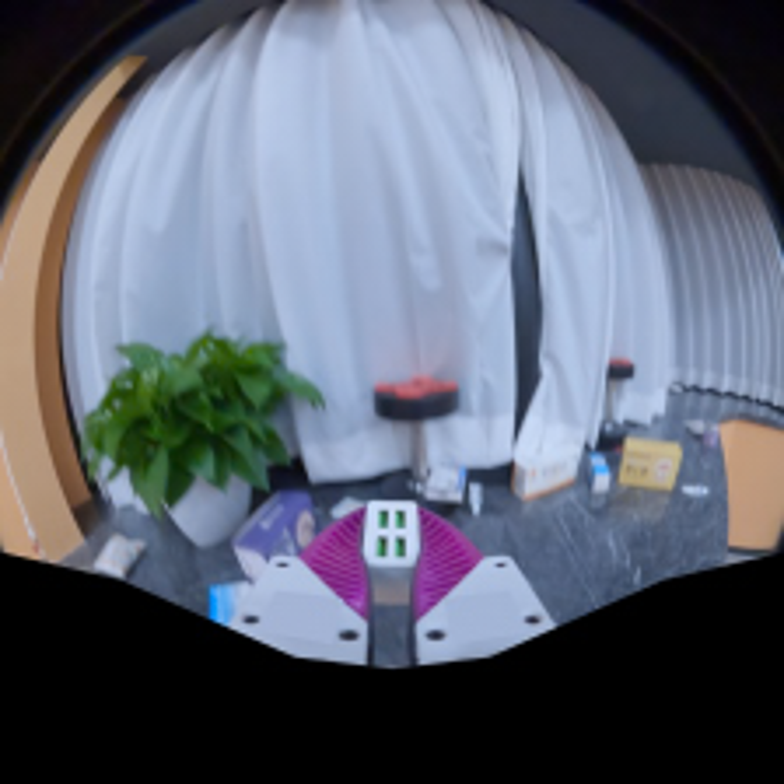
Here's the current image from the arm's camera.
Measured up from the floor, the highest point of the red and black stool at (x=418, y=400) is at 26.5 cm.
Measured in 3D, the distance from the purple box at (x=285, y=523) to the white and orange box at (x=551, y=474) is 56.0 cm.
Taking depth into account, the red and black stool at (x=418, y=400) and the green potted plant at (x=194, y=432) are 36.6 cm apart.
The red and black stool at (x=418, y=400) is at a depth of 51.7 cm.
